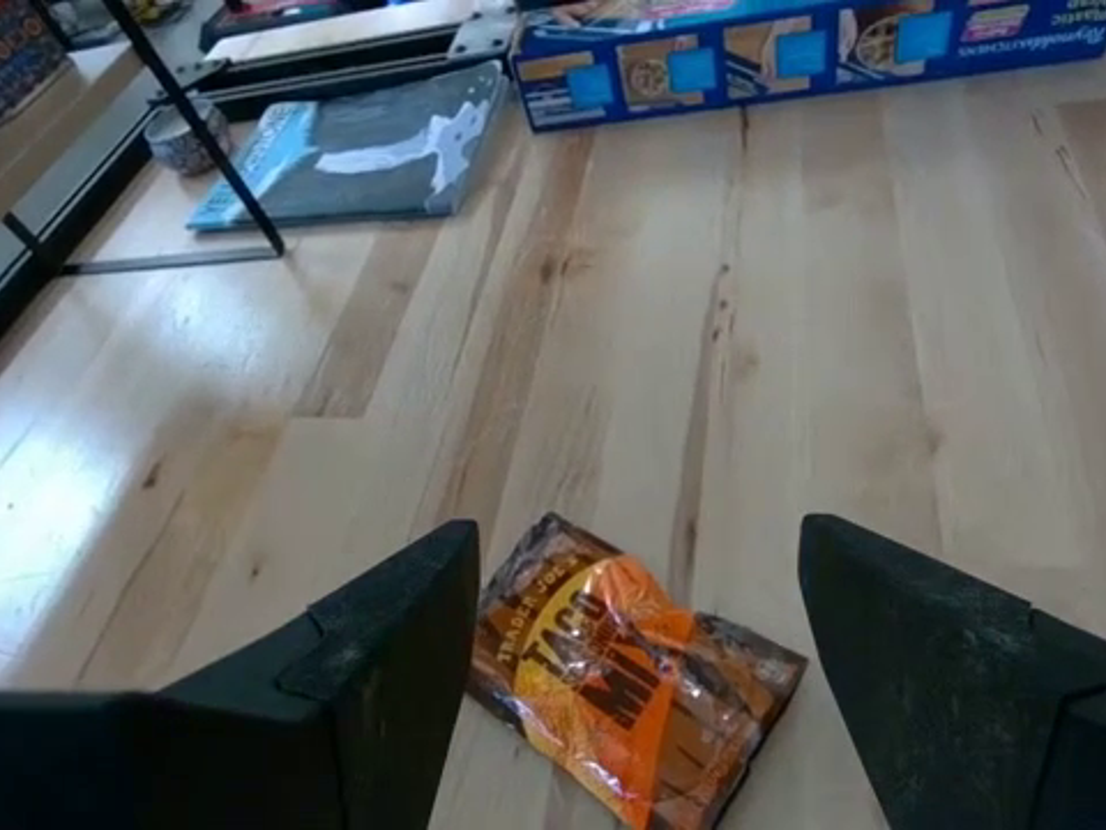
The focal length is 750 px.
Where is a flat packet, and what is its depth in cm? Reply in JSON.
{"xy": [632, 674], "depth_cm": 25.5}
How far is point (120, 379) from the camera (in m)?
0.458
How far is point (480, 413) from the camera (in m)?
0.369
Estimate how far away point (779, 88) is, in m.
0.468
